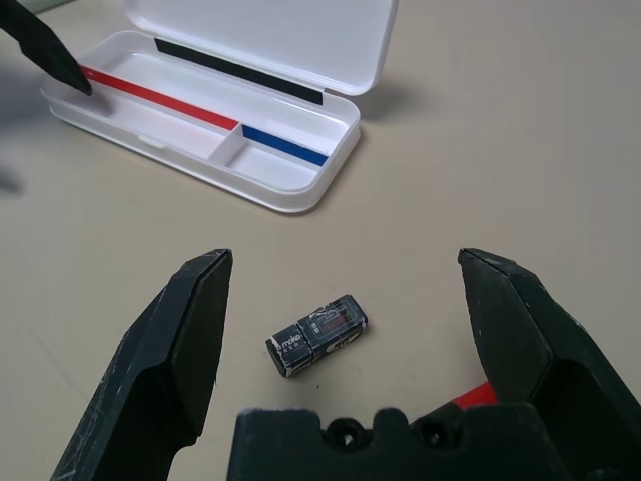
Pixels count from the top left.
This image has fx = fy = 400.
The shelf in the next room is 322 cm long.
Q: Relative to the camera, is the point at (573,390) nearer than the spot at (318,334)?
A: Yes
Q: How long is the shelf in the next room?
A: 322 cm
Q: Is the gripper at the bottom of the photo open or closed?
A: The gripper is open, with its two fingers spread apart.
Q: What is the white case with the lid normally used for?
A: It is normally used for storing and sorting small items.
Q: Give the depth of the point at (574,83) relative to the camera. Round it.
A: ~0.28 m
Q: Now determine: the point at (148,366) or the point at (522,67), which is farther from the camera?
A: The point at (522,67)
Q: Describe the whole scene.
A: A small, worn black block-shaped object with pale printing lies on a beige surface between two dark gripper fingers. Behind it is a white plastic case with its lid up, marked with black, red and blue strips. Another dark pointed part reaches in from the upper left, touching or nearly touching the case.
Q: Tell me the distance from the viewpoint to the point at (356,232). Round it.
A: ~0.21 m
